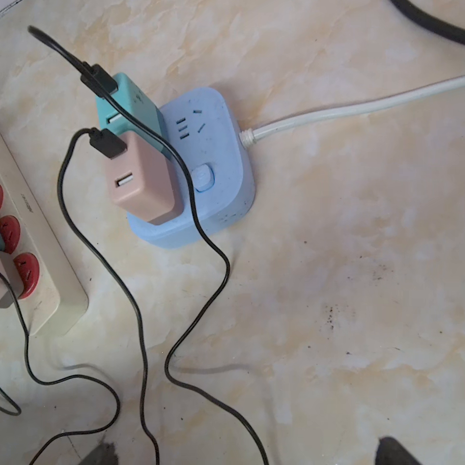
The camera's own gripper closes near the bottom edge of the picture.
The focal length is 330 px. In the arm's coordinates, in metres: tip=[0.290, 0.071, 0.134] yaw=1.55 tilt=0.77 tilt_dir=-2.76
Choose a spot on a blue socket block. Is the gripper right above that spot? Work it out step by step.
Blue socket block: pixel (222, 162)
Going straight down, the gripper lands at: (317, 405)
Error right in the image: about -0.053 m
Error up in the image: about 0.152 m
Image right, in the arm's axes = (cos(yaw), sin(yaw)) = (cos(1.55), sin(1.55)) = (0.021, 1.000)
Image up, in the arm's axes = (-sin(yaw), cos(yaw)) = (-1.000, 0.021)
Move = error right * image right + error up * image up = -0.053 * (0.021, 1.000) + 0.152 * (-1.000, 0.021) = (-0.153, -0.050) m
New position = tip + move = (0.290, 0.071) + (-0.153, -0.050) = (0.137, 0.021) m
Length of the move = sqrt((-0.153)^2 + (-0.050)^2) = 0.161 m
Lined up (within 0.02 m)? 0.161 >= 0.02, so no
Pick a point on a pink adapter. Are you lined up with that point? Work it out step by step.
Pink adapter: pixel (141, 183)
Going straight down, the gripper lands at: (317, 405)
Error right in the image: about -0.084 m
Error up in the image: about 0.120 m
Image right, in the arm's axes = (cos(yaw), sin(yaw)) = (cos(1.55), sin(1.55)) = (0.021, 1.000)
Image up, in the arm's axes = (-sin(yaw), cos(yaw)) = (-1.000, 0.021)
Move = error right * image right + error up * image up = -0.084 * (0.021, 1.000) + 0.120 * (-1.000, 0.021) = (-0.122, -0.081) m
New position = tip + move = (0.290, 0.071) + (-0.122, -0.081) = (0.168, -0.010) m
Length of the move = sqrt((-0.122)^2 + (-0.081)^2) = 0.146 m
Lined up (within 0.02 m)? 0.146 >= 0.02, so no
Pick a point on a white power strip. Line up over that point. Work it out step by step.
White power strip: pixel (36, 278)
Going straight down, the gripper lands at: (317, 405)
Error right in the image: about -0.222 m
Error up in the image: about 0.086 m
Image right, in the arm's axes = (cos(yaw), sin(yaw)) = (cos(1.55), sin(1.55)) = (0.021, 1.000)
Image up, in the arm's axes = (-sin(yaw), cos(yaw)) = (-1.000, 0.021)
Move = error right * image right + error up * image up = -0.222 * (0.021, 1.000) + 0.086 * (-1.000, 0.021) = (-0.091, -0.220) m
New position = tip + move = (0.290, 0.071) + (-0.091, -0.220) = (0.199, -0.149) m
Length of the move = sqrt((-0.091)^2 + (-0.220)^2) = 0.238 m
Already lined up (within 0.02 m)? 0.238 >= 0.02, so no
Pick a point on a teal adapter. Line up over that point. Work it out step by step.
Teal adapter: pixel (131, 105)
Going straight down, the gripper lands at: (317, 405)
Error right in the image: about -0.095 m
Error up in the image: about 0.170 m
Image right, in the arm's axes = (cos(yaw), sin(yaw)) = (cos(1.55), sin(1.55)) = (0.021, 1.000)
Image up, in the arm's axes = (-sin(yaw), cos(yaw)) = (-1.000, 0.021)
Move = error right * image right + error up * image up = -0.095 * (0.021, 1.000) + 0.170 * (-1.000, 0.021) = (-0.172, -0.091) m
New position = tip + move = (0.290, 0.071) + (-0.172, -0.091) = (0.118, -0.020) m
Length of the move = sqrt((-0.172)^2 + (-0.091)^2) = 0.195 m
Already lined up (within 0.02 m)? 0.195 >= 0.02, so no
